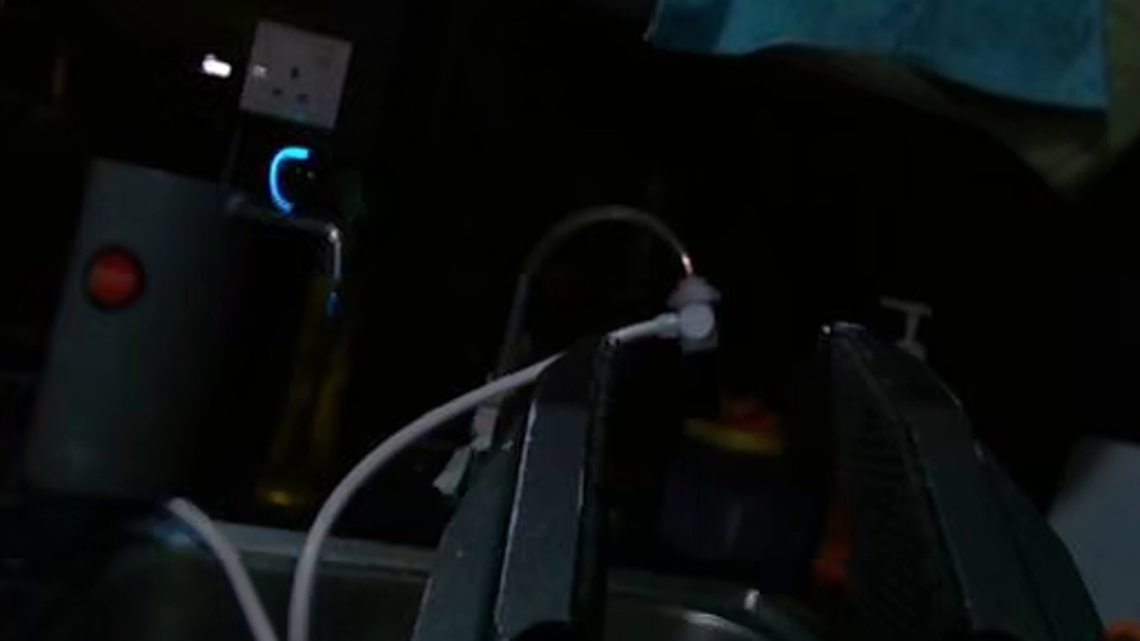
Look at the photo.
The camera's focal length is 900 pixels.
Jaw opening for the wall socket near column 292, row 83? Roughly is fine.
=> Roughly 0.08 m
